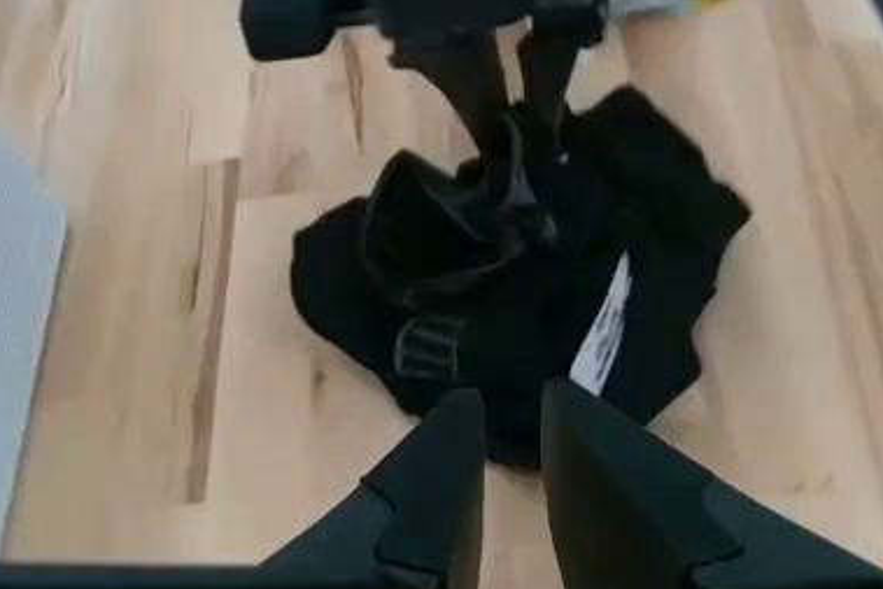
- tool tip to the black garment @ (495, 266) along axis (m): 0.206
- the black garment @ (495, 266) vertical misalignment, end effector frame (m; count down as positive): 0.042
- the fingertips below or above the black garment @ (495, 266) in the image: below
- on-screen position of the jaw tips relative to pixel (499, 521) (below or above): above
